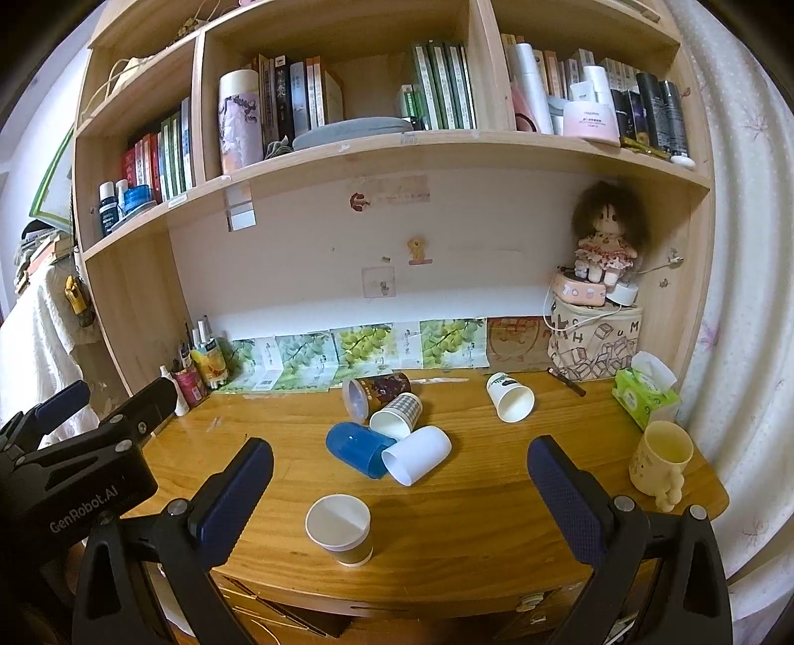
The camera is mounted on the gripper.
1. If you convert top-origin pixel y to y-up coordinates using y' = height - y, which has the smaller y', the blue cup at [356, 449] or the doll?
The blue cup
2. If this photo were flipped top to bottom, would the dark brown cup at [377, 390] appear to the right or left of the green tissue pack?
Left
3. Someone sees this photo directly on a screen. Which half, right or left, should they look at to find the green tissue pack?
Right
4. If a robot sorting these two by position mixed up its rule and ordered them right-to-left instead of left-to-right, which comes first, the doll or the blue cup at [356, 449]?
The doll
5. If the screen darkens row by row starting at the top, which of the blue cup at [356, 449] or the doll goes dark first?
The doll
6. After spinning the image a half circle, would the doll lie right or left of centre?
Left
